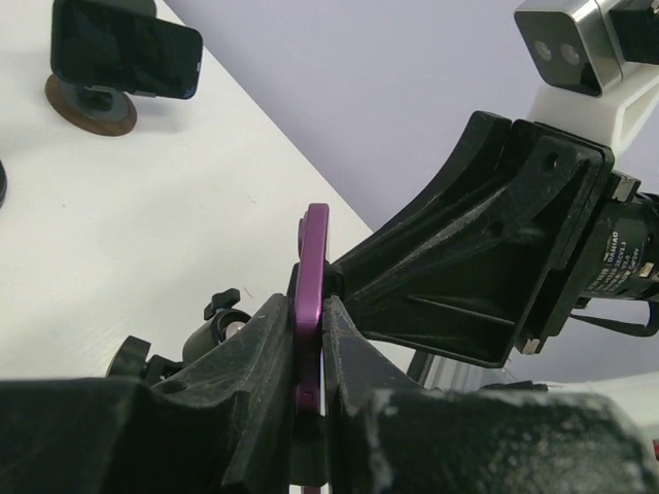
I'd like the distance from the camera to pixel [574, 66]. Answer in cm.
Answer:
Approximately 18.1 cm
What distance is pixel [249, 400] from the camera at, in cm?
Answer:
Approximately 6.6 cm
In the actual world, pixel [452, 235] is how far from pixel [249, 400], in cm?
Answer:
Approximately 13.9 cm
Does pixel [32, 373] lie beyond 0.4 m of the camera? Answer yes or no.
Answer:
No
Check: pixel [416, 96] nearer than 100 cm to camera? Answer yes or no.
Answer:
Yes
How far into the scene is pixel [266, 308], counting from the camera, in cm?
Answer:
Approximately 12.6 cm
